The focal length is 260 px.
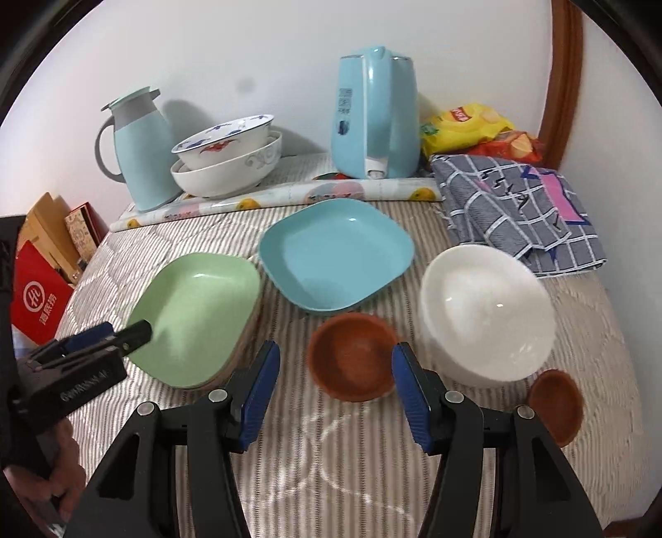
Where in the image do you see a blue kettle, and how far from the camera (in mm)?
(374,120), 243 mm

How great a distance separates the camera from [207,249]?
0.302m

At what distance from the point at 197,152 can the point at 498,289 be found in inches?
15.75

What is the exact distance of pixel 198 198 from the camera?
0.358 meters

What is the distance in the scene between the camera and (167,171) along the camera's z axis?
0.363m

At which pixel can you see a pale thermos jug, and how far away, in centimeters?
[137, 152], 30.0 centimeters

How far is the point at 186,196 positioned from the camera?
40.4 centimetres

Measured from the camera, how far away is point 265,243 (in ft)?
0.868

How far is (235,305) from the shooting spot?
9.06 inches

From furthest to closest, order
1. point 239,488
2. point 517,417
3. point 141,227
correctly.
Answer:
point 141,227
point 239,488
point 517,417

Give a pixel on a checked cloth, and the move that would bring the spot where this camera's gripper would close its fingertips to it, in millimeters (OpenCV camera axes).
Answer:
(516,206), offset (237, -137, 135)

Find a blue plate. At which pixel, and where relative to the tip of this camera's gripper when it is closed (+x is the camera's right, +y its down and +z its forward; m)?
(337, 255), offset (0.000, -0.066, 0.143)

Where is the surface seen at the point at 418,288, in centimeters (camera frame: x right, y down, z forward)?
(8.2, 0.6, 24.6)

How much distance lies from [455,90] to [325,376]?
52.9 cm

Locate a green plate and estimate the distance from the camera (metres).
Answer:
(198, 318), 0.228 metres

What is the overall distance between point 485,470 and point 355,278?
0.709 ft

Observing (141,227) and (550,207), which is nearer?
(550,207)

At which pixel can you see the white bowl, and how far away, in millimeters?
(486, 314), 202 millimeters

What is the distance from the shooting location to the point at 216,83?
0.332 metres

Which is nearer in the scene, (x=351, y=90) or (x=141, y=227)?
(x=351, y=90)

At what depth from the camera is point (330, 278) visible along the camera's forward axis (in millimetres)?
255

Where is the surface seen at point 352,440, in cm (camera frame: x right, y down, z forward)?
(1.2, 11.8, 16.5)

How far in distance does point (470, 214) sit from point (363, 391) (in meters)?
0.220
